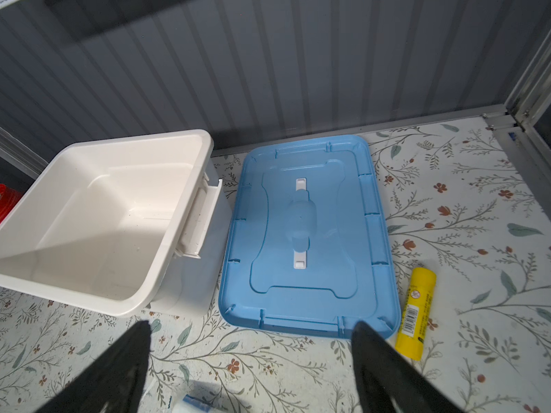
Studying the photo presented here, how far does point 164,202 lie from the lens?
46.3 cm

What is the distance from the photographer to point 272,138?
558mm

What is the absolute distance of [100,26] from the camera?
368 mm

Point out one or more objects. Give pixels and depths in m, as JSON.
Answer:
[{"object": "yellow glue stick", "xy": [415, 307], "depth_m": 0.290}, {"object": "blue lid", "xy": [304, 229], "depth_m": 0.392}]

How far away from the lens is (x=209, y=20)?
1.192 feet

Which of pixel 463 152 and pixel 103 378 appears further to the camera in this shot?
pixel 463 152

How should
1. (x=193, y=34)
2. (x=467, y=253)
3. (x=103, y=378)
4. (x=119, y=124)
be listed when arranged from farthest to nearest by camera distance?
(x=119, y=124)
(x=193, y=34)
(x=467, y=253)
(x=103, y=378)

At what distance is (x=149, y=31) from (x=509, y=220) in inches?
24.03

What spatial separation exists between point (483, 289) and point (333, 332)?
7.25 inches

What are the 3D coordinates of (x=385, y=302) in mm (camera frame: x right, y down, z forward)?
(138, 114, 317)

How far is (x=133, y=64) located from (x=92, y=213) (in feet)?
0.951

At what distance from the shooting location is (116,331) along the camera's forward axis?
37.0 cm

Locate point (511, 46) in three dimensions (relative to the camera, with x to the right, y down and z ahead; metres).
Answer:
(0.362, -0.233, 0.399)

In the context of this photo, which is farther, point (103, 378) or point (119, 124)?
point (119, 124)

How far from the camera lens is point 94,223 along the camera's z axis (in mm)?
436

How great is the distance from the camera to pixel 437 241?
1.143 ft

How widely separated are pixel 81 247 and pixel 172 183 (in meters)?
0.218

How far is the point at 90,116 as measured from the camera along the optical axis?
1.701 ft
